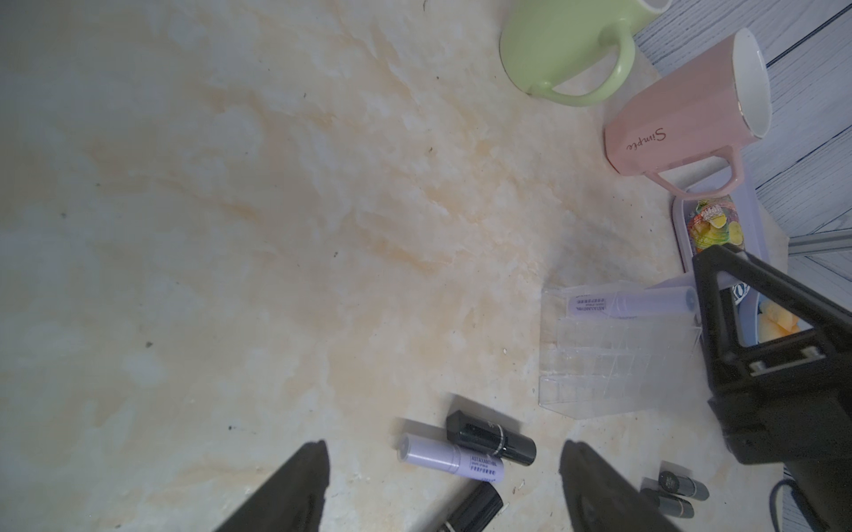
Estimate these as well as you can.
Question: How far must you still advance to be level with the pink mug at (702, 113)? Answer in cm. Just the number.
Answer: 20.6

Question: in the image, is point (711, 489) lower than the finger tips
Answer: yes

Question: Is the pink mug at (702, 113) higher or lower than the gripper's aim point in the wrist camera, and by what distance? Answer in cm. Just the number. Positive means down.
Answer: -9.3

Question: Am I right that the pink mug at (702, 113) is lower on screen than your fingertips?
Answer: no

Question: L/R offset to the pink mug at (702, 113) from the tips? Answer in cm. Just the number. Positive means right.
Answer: 21.2

